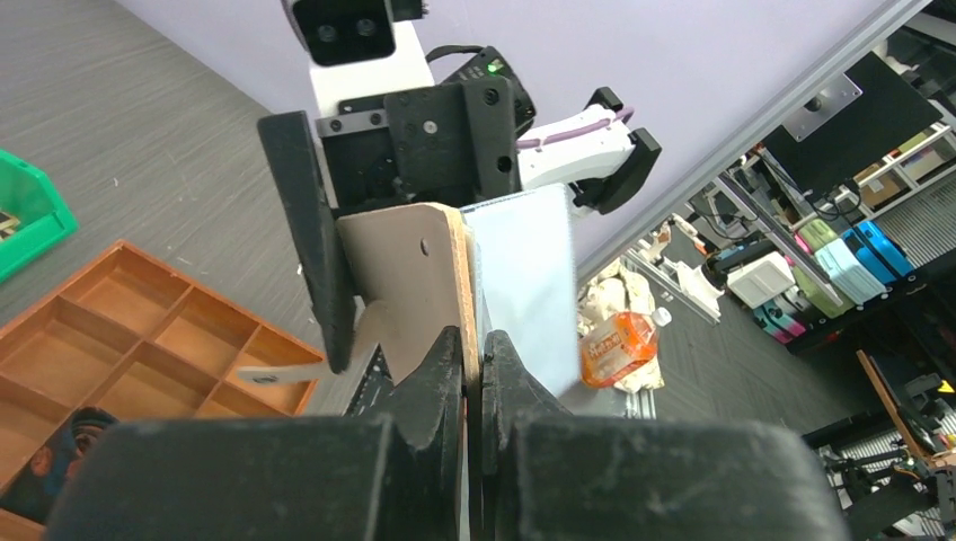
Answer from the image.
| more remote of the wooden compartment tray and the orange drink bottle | the orange drink bottle |
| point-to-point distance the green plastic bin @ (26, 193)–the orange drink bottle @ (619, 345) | 0.84m |
